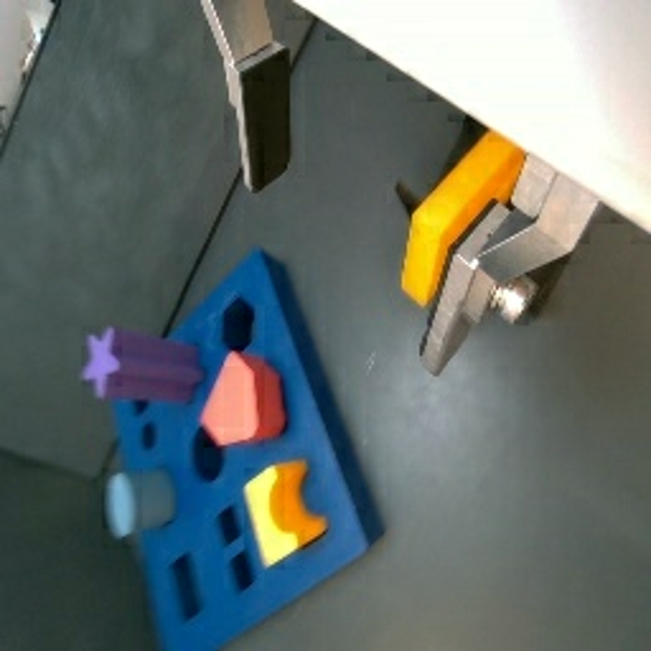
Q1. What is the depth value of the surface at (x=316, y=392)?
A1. 35.8 centimetres.

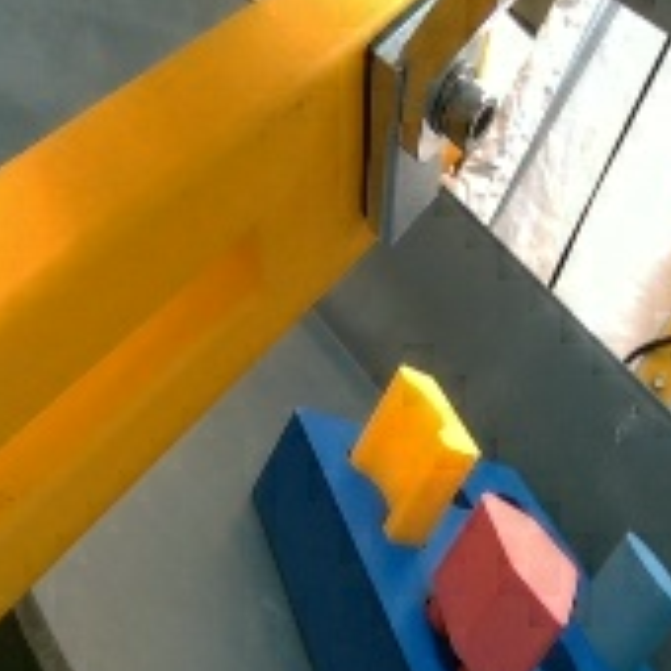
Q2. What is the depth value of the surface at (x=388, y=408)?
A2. 33.9 centimetres.

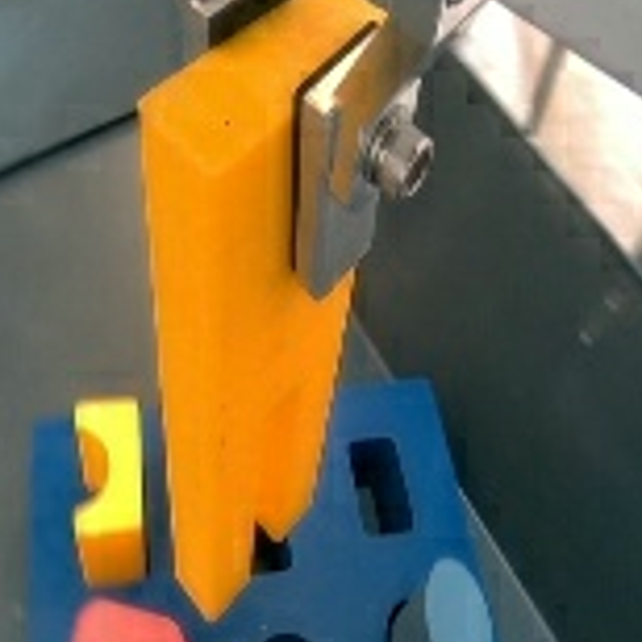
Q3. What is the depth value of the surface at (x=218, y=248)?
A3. 12.7 centimetres.

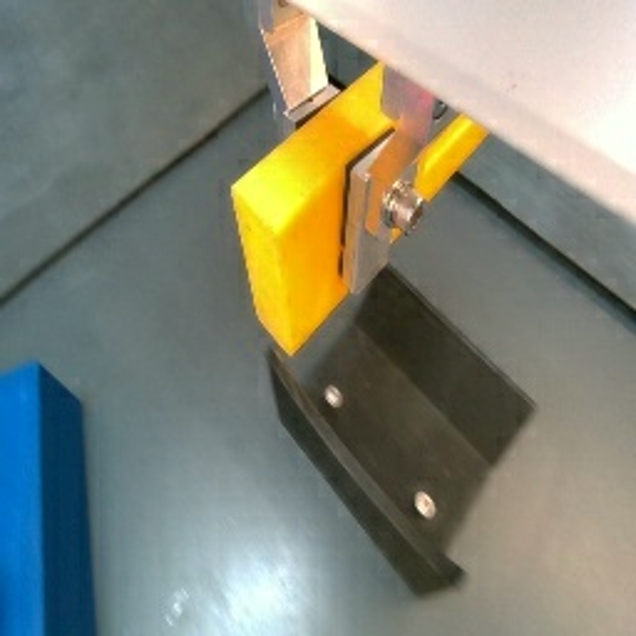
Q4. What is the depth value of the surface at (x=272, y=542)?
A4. 23.8 centimetres.

